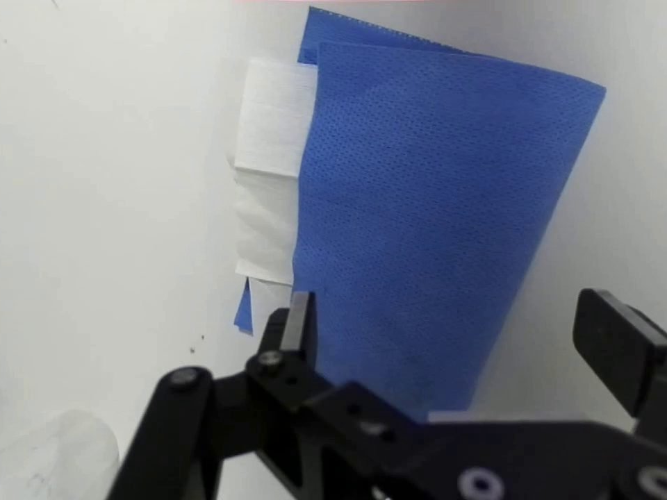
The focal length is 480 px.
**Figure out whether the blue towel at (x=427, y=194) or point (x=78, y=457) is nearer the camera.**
The blue towel at (x=427, y=194).

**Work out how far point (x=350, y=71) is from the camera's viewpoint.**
Approx. 0.293 m.

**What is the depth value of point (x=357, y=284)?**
Approx. 0.320 m.

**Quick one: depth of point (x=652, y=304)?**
Approx. 0.298 m.

